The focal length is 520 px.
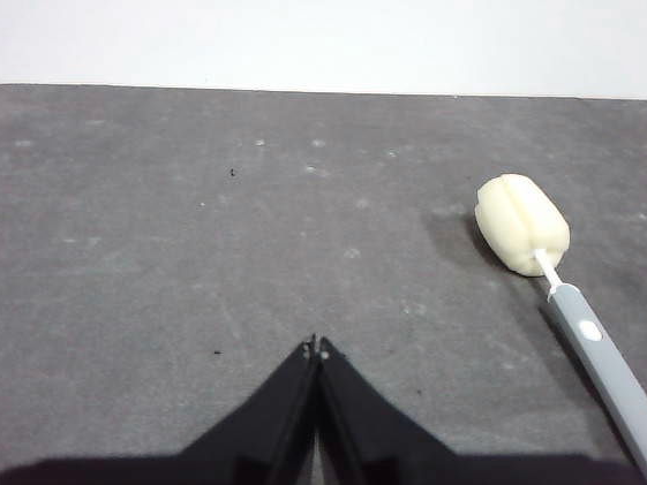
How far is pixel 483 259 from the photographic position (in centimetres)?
40.1

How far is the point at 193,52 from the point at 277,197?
322 millimetres

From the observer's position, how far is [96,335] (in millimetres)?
298

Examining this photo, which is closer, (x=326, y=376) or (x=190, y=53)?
(x=326, y=376)

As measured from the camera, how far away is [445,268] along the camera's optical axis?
15.18 inches

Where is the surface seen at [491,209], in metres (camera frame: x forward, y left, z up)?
(0.389, -0.124, 0.025)

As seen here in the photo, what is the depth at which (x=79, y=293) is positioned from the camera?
330mm

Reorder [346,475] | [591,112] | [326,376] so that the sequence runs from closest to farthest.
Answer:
[346,475]
[326,376]
[591,112]

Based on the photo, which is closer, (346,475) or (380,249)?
(346,475)

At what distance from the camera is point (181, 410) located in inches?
10.12

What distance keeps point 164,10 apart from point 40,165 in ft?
0.908

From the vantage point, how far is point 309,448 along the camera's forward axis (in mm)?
121

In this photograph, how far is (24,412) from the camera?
24.9 centimetres

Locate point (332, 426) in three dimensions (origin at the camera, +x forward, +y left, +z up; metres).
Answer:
(0.096, -0.002, -0.034)

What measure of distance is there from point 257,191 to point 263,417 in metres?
0.394

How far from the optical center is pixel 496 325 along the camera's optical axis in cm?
33.1

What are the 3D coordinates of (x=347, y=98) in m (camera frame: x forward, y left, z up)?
(0.717, -0.033, 0.197)

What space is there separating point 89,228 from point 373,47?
458mm

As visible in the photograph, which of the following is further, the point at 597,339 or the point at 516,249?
the point at 516,249

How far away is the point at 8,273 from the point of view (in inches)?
13.48

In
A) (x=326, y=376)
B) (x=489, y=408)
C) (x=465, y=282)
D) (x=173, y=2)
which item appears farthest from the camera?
(x=173, y=2)

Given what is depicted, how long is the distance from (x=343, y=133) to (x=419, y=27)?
0.641ft

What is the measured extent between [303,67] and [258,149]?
0.203m
